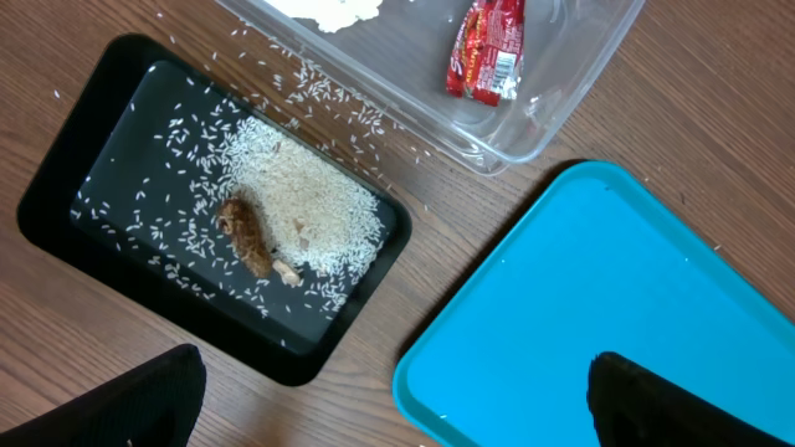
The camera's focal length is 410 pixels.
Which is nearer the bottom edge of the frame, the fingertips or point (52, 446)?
Point (52, 446) is closer to the bottom edge than the fingertips.
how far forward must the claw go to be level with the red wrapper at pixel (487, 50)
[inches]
11.0 inches.
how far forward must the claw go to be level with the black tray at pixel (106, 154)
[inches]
10.2 inches.
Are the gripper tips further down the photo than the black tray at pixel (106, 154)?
Yes.
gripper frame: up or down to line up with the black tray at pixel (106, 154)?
The gripper should go down.
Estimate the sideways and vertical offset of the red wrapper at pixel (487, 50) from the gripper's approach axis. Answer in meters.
Go 0.070 meters right and 0.056 meters up.
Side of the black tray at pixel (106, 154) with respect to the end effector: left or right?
From what I can see, left.
